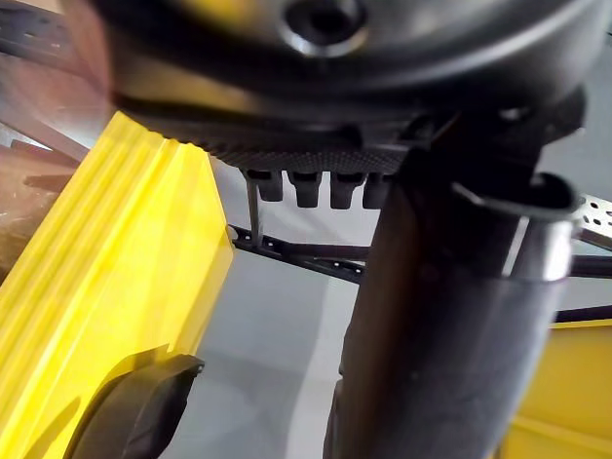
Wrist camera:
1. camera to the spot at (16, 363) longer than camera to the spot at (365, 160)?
yes
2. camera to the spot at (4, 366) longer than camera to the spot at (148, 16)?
yes
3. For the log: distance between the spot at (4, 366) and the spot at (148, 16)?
Approximately 24.6 centimetres.
